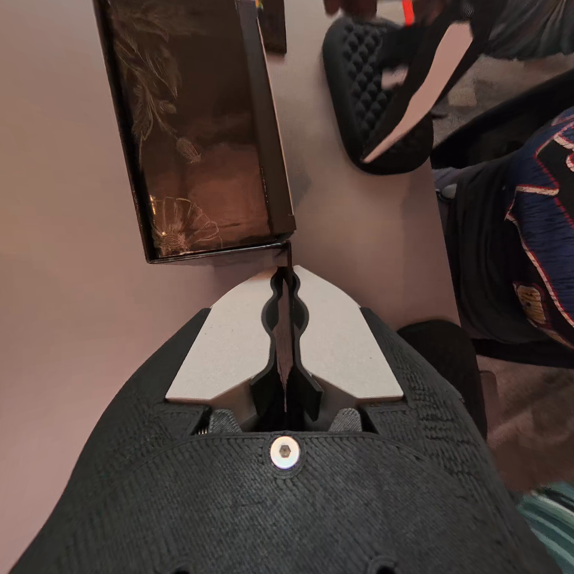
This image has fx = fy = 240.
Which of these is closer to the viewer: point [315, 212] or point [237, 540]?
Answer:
Point [237, 540]
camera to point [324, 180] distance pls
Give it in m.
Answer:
0.275 m
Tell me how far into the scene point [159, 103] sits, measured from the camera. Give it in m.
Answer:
0.102 m
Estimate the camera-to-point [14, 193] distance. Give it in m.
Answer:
0.193 m
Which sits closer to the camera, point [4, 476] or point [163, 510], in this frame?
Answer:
Point [163, 510]
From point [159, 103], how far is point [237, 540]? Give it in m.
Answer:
0.142 m
